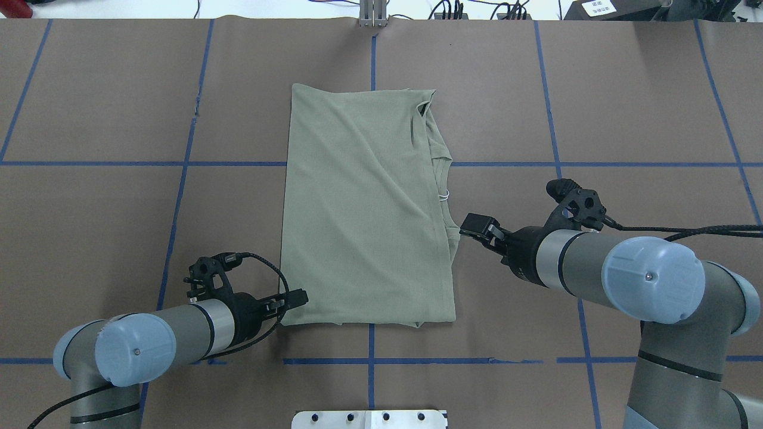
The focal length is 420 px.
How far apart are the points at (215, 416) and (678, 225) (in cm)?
96.3
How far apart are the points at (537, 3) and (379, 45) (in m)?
0.531
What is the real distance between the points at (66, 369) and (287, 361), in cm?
33.2
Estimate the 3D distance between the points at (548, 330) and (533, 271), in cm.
32.9
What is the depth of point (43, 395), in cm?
73.2
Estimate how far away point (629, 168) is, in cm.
90.0
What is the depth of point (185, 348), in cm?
50.1
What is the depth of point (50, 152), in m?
0.898
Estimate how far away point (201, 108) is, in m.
0.939
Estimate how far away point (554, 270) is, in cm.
46.8
